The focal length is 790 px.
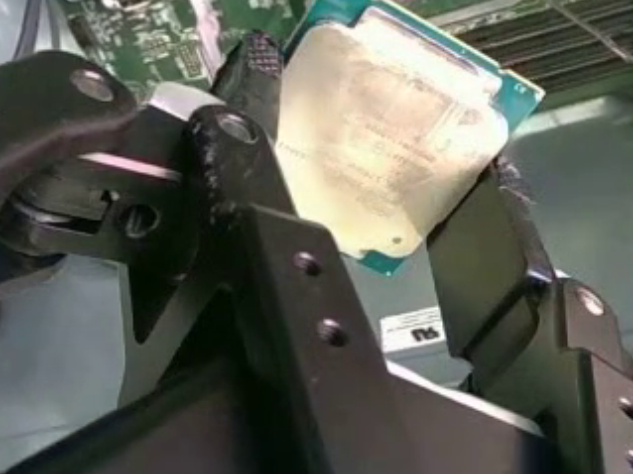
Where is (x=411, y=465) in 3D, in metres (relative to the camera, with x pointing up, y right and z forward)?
(-0.020, 0.008, 0.069)

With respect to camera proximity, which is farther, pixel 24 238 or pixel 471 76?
pixel 471 76

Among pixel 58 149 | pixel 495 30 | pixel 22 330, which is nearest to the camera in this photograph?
pixel 58 149

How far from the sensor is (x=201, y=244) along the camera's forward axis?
97 millimetres

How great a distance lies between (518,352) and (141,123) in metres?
0.065

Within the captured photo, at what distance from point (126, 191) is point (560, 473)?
0.207 ft

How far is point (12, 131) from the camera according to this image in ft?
0.286

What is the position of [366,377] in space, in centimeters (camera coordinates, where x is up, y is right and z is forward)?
(-1.3, 0.5, 7.6)

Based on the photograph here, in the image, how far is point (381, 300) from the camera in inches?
11.34

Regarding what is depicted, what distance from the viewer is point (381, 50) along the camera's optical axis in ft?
0.433

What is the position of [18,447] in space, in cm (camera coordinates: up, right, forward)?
(-7.4, -10.6, 28.4)

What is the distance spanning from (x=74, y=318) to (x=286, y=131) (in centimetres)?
22.5

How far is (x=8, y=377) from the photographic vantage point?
320 millimetres

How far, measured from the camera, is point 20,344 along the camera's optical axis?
33.6cm

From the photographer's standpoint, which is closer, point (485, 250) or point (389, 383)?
point (389, 383)

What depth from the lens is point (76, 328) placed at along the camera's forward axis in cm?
33.3

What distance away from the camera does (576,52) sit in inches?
12.58

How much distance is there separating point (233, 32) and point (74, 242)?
23.5 centimetres

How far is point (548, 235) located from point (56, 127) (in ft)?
0.751

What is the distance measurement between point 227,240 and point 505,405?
4.8 centimetres

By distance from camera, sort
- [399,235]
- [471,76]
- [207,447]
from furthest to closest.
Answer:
[399,235]
[471,76]
[207,447]

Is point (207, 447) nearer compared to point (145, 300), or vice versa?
point (207, 447)

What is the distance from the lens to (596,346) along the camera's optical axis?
109 millimetres
